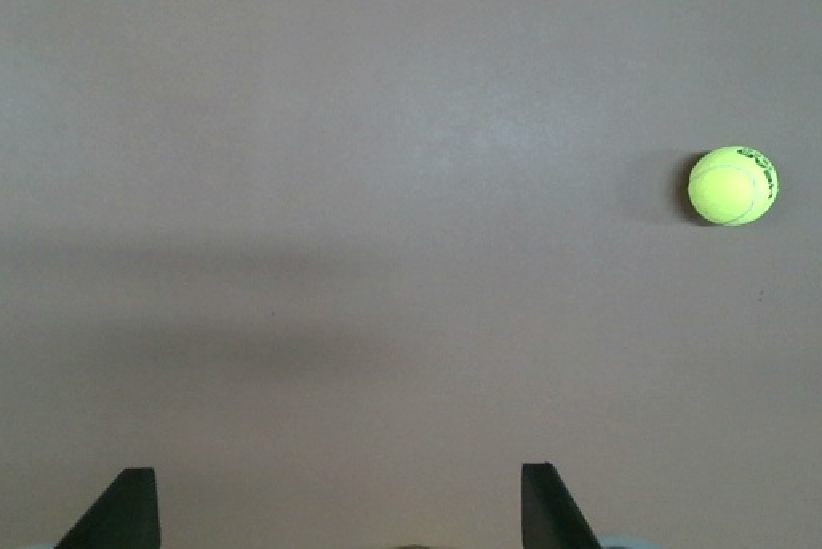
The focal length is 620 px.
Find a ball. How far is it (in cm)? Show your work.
Location: (734, 183)
Edge pixels: (733, 146), (733, 224)
Span in the image = 224 - 146 = 78 px
Real span ~ 6.4 cm
Depth = focal length * real span / span in the image = 620 * 6.4 / 78 = 50.9 cm
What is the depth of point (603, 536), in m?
0.589
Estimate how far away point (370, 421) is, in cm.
57.5
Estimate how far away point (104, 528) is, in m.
0.121
